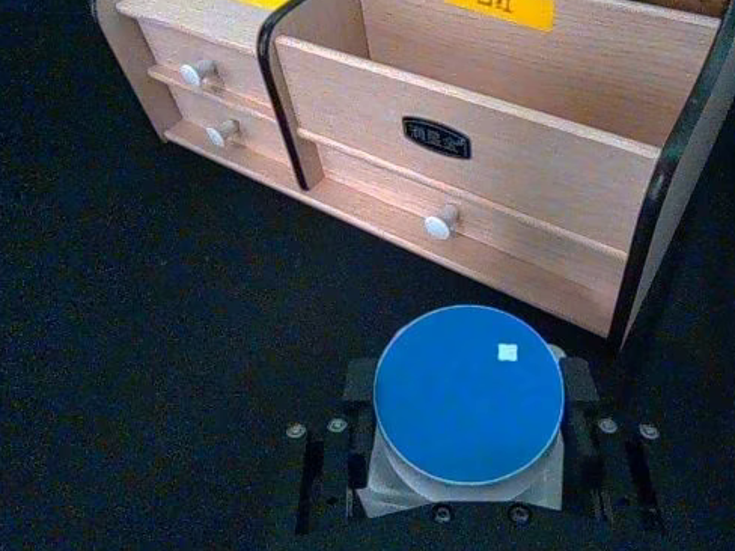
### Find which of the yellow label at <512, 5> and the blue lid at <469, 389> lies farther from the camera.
the yellow label

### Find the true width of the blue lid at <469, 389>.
~1.8 in

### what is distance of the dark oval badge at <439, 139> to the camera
~8.9 in

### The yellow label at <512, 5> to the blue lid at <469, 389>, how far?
~6.2 in

